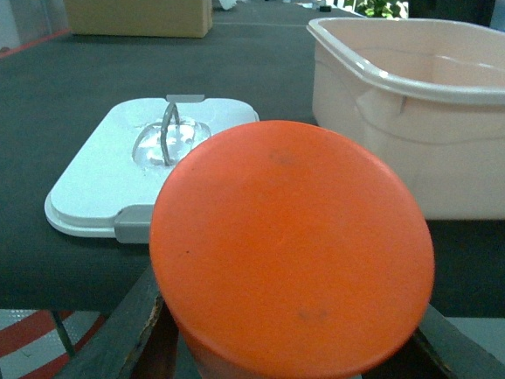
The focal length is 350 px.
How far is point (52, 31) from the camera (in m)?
1.231
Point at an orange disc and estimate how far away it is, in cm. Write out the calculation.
Pixel: (292, 248)
Endpoints: (150, 249), (432, 249)
Size in pixels = 432 - 150 = 282 px
Physical size ≈ 5.1 cm
Distance = focal length · physical size / size in pixels = 350 · 5.1 / 282 = 6.3 cm
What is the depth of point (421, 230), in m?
0.064
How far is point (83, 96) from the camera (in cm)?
66.6
